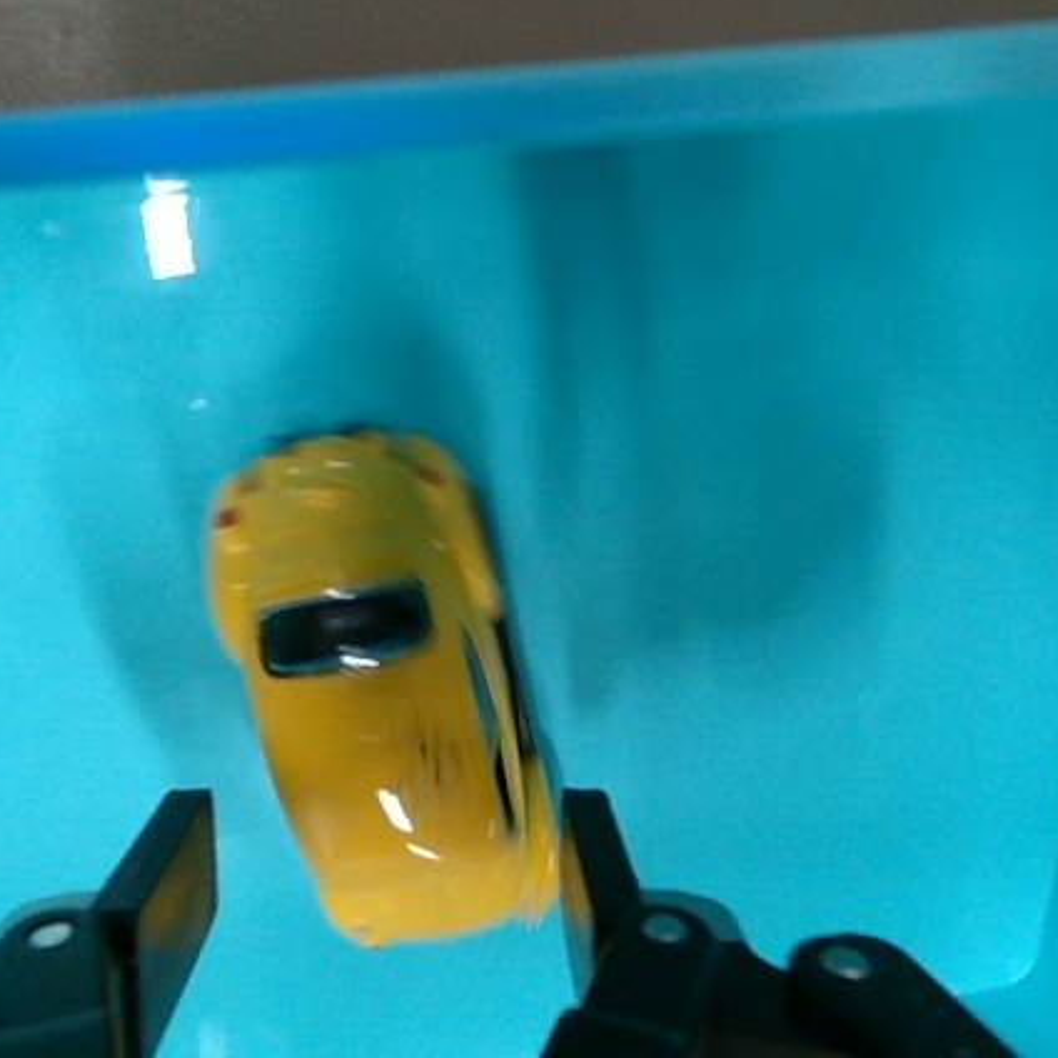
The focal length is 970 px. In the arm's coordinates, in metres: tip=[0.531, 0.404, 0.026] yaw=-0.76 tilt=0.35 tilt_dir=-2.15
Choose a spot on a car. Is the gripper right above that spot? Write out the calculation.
Car: at (378, 712)
Going straight down, the gripper lands at: (386, 835)
Gap right in the image ≈ -0.001 m
Gap up in the image ≈ 0.027 m
Image right, in the arm's axes = (cos(yaw), sin(yaw)) = (cos(-0.76), sin(-0.76)) = (0.725, -0.689)
Image up, in the arm's axes = (-sin(yaw), cos(yaw)) = (0.689, 0.725)
Move = gap right · image right + gap up · image up = -0.001 · (0.725, -0.689) + 0.027 · (0.689, 0.725) = (0.018, 0.020) m
Target = tip + move = (0.531, 0.404) + (0.018, 0.020) = (0.549, 0.424) m
Distance to move = √(0.018² + 0.020²) = 0.027 m
Lined up (within 0.02 m)? 0.027 ≥ 0.02, so no
